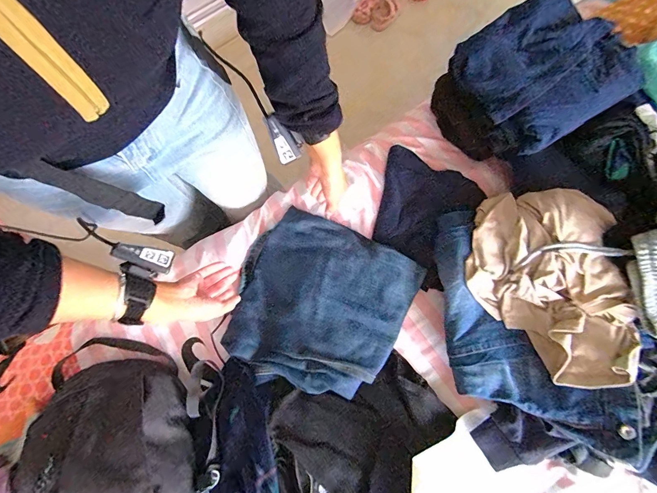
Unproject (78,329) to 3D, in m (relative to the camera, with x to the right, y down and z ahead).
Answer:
(-0.466, 0.153, 0.623)

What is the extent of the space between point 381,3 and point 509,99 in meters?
1.078

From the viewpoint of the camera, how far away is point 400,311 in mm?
598

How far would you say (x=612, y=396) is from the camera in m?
0.492

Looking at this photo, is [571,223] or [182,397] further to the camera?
[182,397]

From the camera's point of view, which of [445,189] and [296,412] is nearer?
[296,412]

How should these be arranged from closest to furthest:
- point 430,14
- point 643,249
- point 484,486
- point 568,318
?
point 643,249 → point 568,318 → point 484,486 → point 430,14

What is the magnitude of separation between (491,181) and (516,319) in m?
0.263

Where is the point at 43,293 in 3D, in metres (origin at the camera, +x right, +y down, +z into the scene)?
(-0.272, 0.045, 0.320)

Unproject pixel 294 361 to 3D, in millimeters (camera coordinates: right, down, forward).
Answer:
(-56, 191, 556)

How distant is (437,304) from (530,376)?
0.598 feet

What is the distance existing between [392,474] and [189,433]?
0.333 meters

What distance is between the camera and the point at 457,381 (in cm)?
54.9

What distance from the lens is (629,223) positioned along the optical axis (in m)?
0.525

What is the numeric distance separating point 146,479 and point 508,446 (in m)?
0.539

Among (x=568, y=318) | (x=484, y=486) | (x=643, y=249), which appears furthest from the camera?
(x=484, y=486)

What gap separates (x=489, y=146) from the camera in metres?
0.583

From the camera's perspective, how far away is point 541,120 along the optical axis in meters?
0.500

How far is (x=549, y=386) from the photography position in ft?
1.734

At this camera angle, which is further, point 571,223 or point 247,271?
point 247,271

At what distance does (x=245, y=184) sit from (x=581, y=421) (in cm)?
68.9

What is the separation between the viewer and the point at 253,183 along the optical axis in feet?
2.216

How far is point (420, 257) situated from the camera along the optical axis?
2.017 feet
